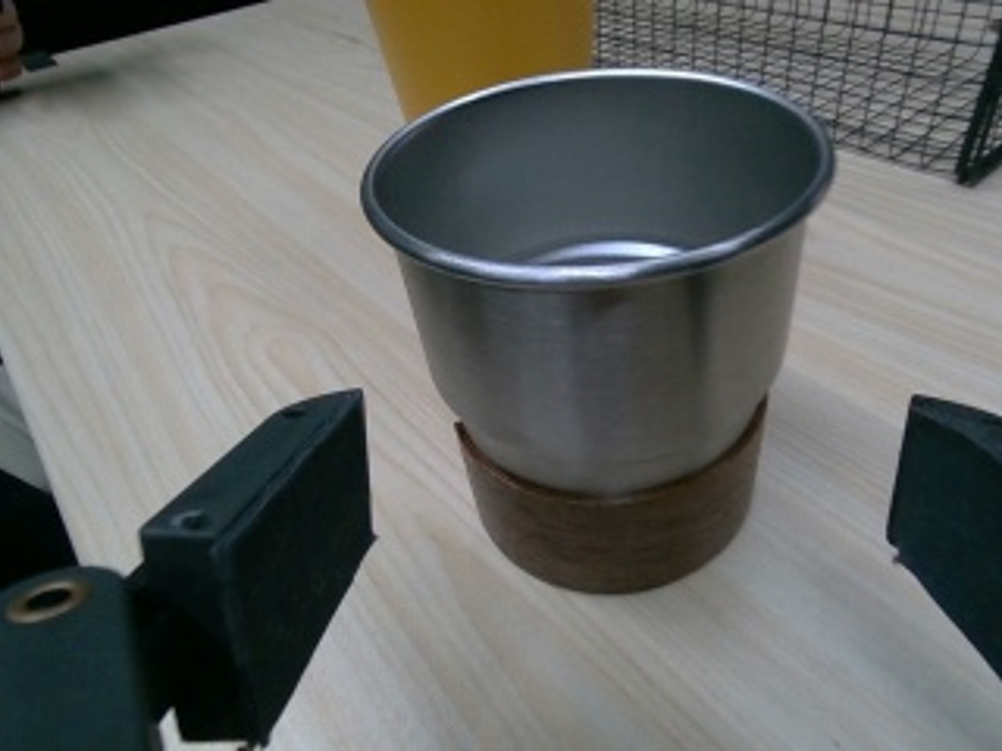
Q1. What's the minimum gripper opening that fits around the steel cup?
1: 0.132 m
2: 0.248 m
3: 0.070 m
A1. 3

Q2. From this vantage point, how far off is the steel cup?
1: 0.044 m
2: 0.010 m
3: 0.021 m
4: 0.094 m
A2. 4

